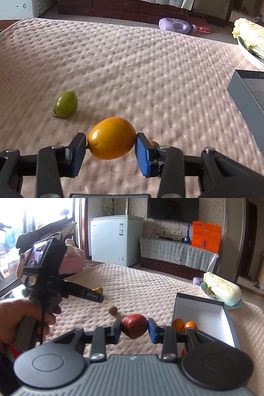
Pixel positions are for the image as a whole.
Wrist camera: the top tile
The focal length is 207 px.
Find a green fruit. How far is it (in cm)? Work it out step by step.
Location: (66, 105)
Edge pixels: (65, 91), (65, 118)
Apparent size = 118 − 91 = 27 px
Actual size ≈ 3.3 cm
Distance = focal length × actual size ÷ apparent size = 207 × 3.3 ÷ 27 = 25.3 cm
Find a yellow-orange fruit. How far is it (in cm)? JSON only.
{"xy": [111, 137], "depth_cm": 13.9}
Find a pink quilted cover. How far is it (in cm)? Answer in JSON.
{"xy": [139, 71], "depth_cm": 33.9}
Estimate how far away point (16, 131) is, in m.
0.228
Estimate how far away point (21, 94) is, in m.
0.276
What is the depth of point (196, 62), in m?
0.380
